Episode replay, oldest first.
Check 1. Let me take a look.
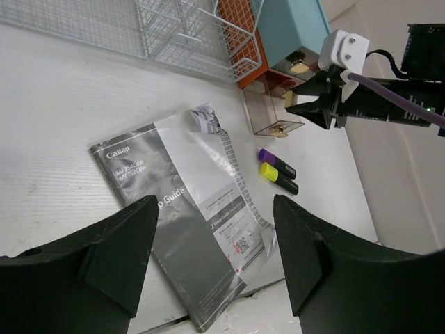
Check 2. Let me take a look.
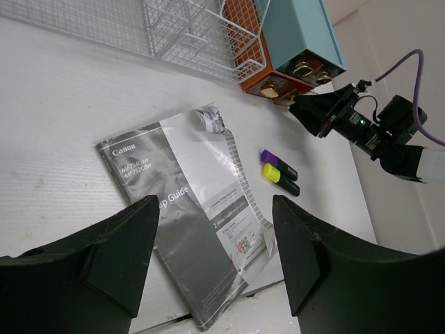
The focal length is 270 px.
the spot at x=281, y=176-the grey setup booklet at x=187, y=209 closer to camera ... The grey setup booklet at x=187, y=209
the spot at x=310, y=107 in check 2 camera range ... 55.8 cm
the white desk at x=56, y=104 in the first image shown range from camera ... 30.1 cm
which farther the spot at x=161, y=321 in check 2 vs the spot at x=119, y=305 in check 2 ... The spot at x=161, y=321 in check 2
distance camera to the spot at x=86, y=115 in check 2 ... 31.6 cm
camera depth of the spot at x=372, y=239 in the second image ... 77.0 cm
